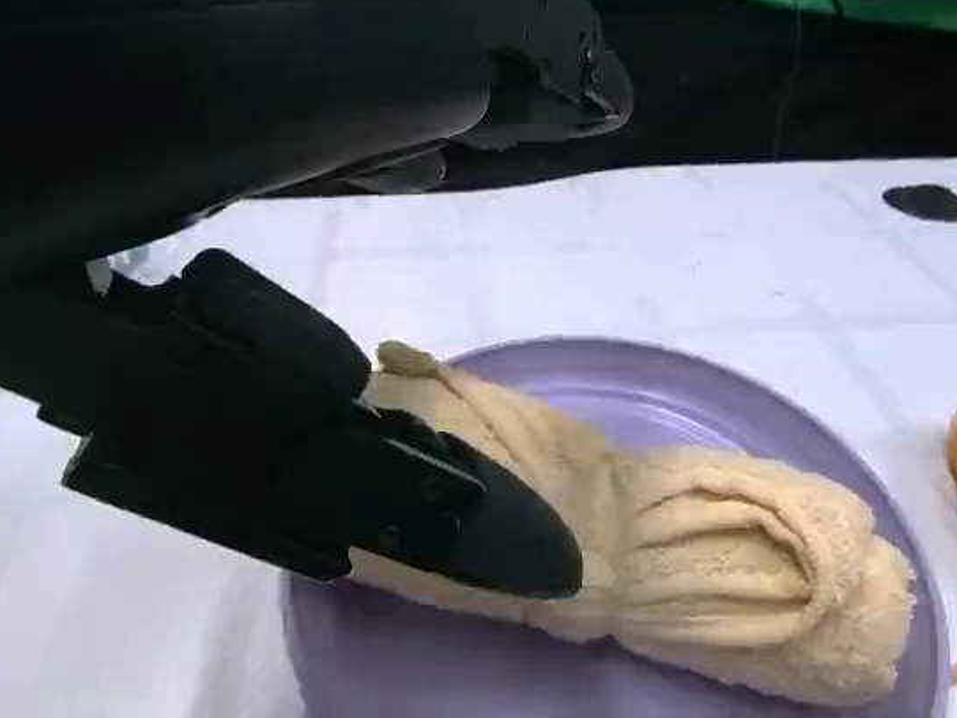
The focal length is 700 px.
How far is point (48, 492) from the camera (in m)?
0.270
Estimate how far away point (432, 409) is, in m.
0.200
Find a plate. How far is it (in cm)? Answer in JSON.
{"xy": [372, 655], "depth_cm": 20.2}
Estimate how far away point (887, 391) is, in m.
0.309
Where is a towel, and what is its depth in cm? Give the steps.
Pixel: (736, 568)
Endpoints: (599, 640), (658, 449)
Span in the image = sqrt((658 - 599)^2 + (640 - 449)^2) = 200 px
Real span ≈ 5.4 cm
Depth = focal length * real span / span in the image = 700 * 5.4 / 200 = 18.9 cm
